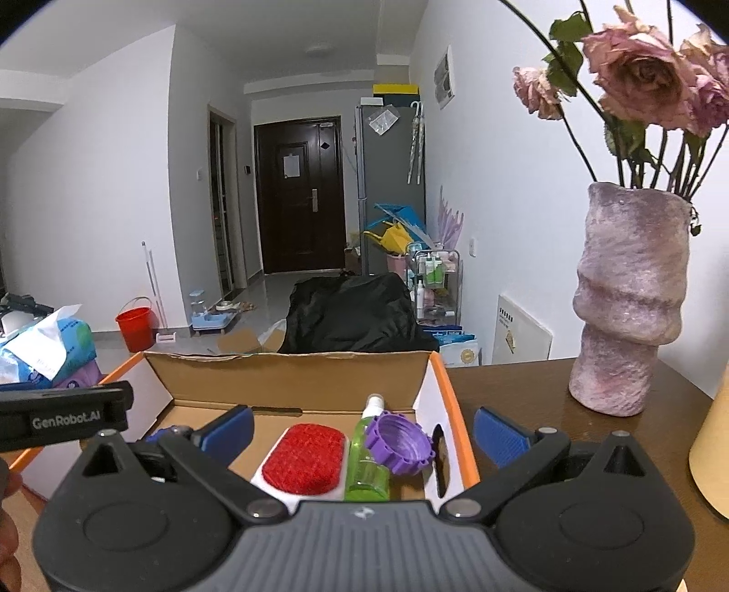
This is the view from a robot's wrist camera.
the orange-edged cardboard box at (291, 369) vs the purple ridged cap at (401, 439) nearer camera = The purple ridged cap.
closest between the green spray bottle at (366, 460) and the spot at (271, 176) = The green spray bottle at (366, 460).
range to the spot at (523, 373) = 0.42 m.
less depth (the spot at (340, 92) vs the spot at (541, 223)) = The spot at (541, 223).
